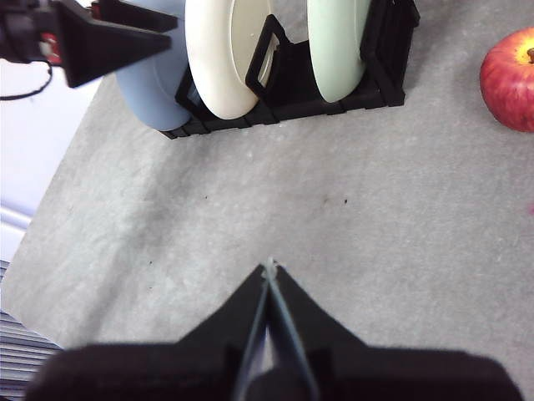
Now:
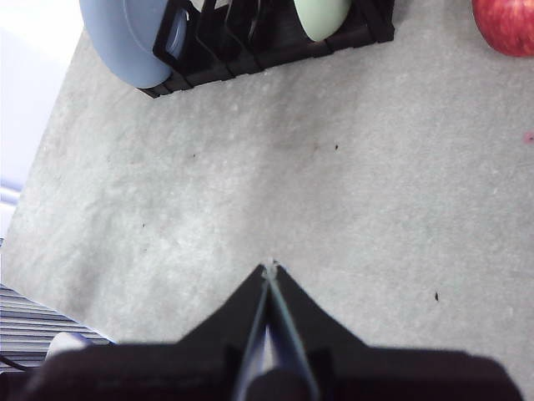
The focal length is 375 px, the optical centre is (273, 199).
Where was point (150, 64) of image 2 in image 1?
[172, 109]
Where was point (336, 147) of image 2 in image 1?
[345, 201]
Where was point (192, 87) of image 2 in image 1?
[209, 132]
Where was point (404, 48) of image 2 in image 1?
[414, 113]
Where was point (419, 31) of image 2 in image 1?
[428, 99]
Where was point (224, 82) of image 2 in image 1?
[240, 129]
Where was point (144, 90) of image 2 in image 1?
[163, 132]
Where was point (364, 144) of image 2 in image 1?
[372, 200]
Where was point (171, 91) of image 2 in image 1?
[189, 134]
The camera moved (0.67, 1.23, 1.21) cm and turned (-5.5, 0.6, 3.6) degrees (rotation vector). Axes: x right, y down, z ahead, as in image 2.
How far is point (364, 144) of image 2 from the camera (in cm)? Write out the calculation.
Same point in image 1: (372, 200)
Lens distortion: small
Without the rotation = (372, 200) rotated by (5.5, -0.6, -3.6) degrees = (367, 158)
Disparity in y = 158 - 144 = 14 px
Pixels from centre = 158 - 199 = -41 px
Depth = (focal length × move down - pixels from centre × move ahead) / disparity = (375 × 1.23 - (-41) × 1.21) / 14 = (461.25 - (-49.61)) / 14 = 510.86 / 14 = 36.5 cm
